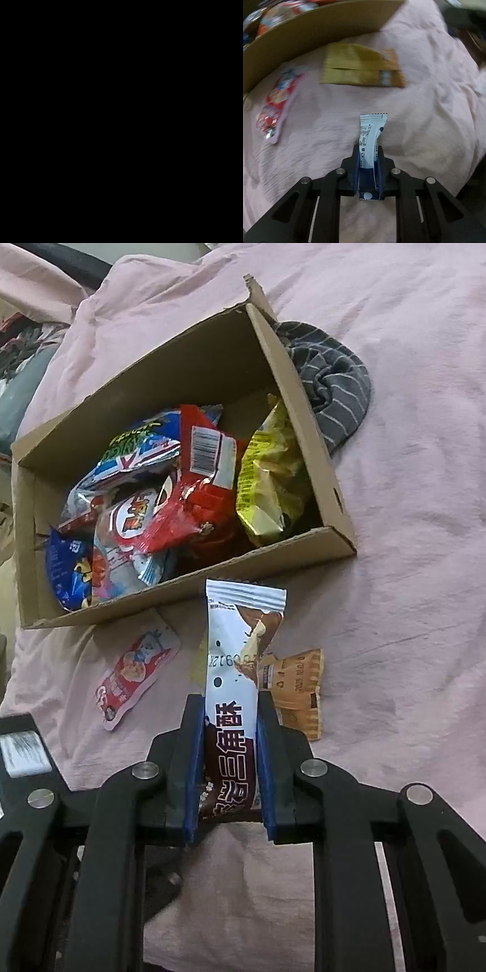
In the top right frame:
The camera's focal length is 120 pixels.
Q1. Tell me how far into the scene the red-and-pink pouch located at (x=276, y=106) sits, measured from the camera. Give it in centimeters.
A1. Roughly 11.2 cm from the viewpoint.

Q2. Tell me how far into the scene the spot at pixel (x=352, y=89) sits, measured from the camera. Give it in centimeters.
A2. Roughly 12.8 cm from the viewpoint.

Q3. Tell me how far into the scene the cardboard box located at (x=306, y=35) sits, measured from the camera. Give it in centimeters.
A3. Roughly 9.1 cm from the viewpoint.

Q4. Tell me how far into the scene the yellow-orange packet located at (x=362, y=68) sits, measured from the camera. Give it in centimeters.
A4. Roughly 12.1 cm from the viewpoint.

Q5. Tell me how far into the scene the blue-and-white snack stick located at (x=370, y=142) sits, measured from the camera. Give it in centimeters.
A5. Roughly 10.4 cm from the viewpoint.

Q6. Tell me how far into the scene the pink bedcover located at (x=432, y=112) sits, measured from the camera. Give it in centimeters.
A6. Roughly 13.3 cm from the viewpoint.

